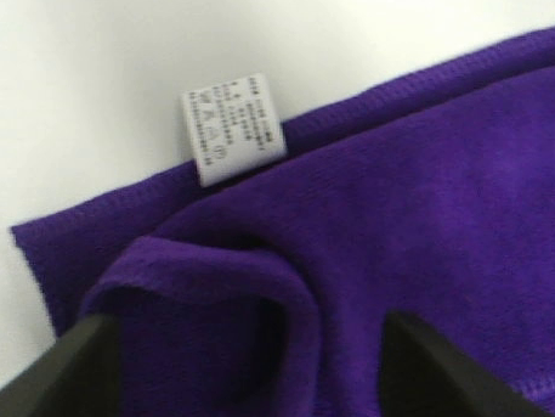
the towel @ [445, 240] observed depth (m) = 0.17
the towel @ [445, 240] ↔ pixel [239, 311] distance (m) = 0.06
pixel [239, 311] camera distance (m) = 0.17
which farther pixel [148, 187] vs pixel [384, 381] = pixel [148, 187]
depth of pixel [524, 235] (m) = 0.18
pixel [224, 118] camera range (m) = 0.17
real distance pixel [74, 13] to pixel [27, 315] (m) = 0.09
